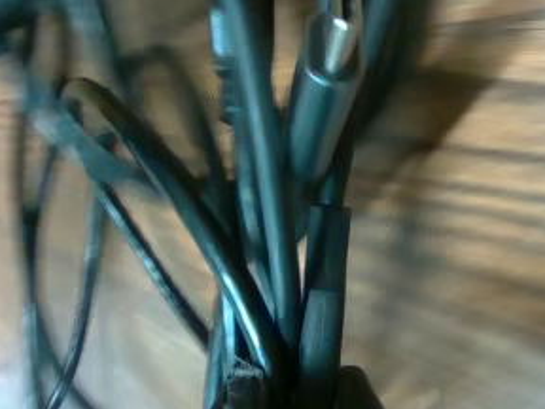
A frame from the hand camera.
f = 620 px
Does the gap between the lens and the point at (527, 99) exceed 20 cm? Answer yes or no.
No.
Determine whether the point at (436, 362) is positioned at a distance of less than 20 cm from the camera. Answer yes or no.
Yes.
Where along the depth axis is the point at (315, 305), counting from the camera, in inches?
I'd estimate 3.6 in.
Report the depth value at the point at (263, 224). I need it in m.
0.097 m.
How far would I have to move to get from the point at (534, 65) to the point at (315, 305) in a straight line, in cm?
Roughly 4.8 cm.
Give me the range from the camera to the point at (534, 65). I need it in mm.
It's about 87 mm away.
